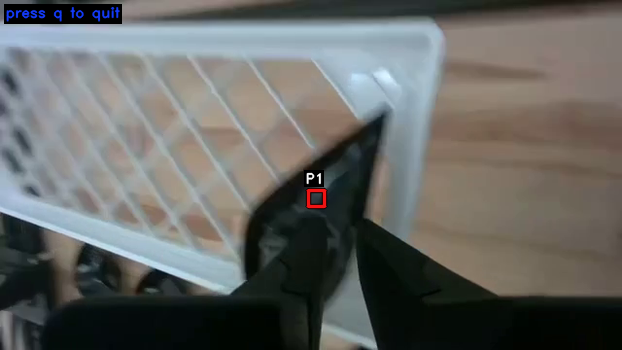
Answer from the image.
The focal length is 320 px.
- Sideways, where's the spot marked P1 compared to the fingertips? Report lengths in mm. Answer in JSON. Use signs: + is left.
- {"left_mm": 9}
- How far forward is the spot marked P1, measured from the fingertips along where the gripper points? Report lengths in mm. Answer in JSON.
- {"result_mm": 13}
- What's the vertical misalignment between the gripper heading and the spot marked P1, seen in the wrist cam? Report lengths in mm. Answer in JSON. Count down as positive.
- {"down_mm": -7}
